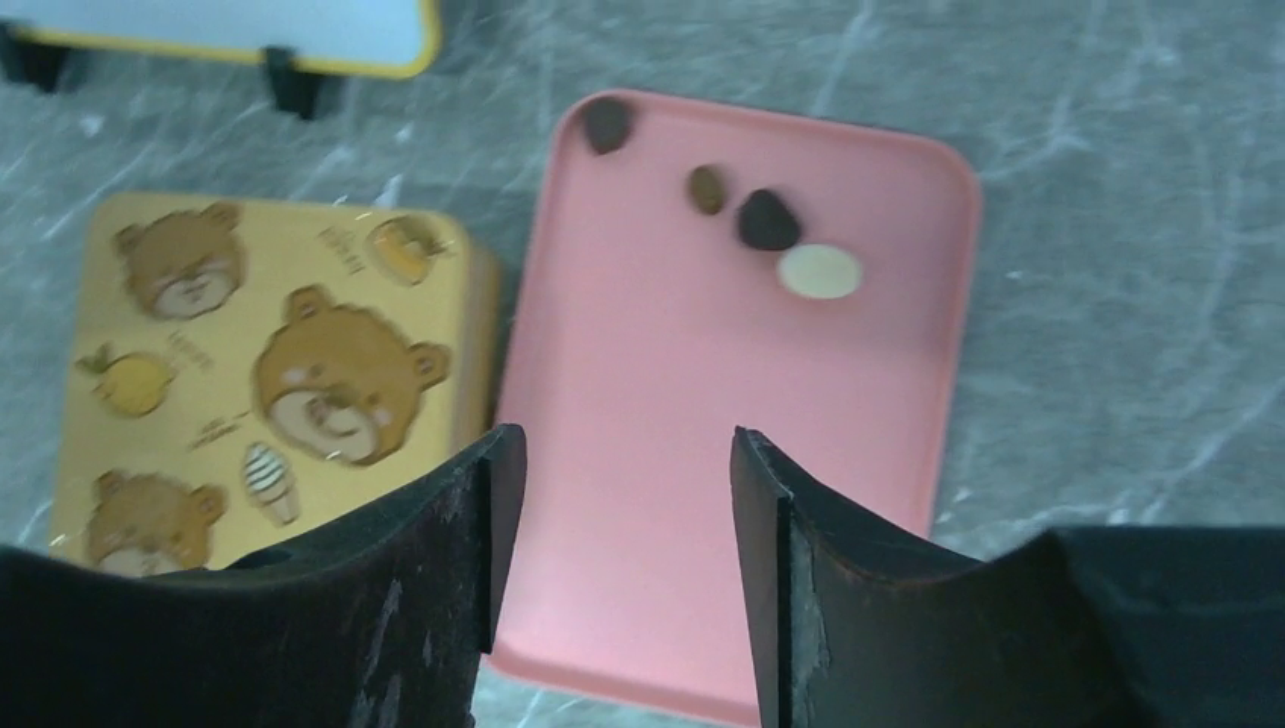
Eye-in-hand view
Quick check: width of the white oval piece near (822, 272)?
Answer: 2.7 cm
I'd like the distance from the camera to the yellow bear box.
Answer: 29.4 cm
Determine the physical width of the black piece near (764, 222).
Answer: 3.2 cm
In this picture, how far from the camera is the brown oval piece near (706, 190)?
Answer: 33.1 cm
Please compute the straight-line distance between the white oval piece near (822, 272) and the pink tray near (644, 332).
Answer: 9.5 cm
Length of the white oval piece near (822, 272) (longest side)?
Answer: 4.2 cm
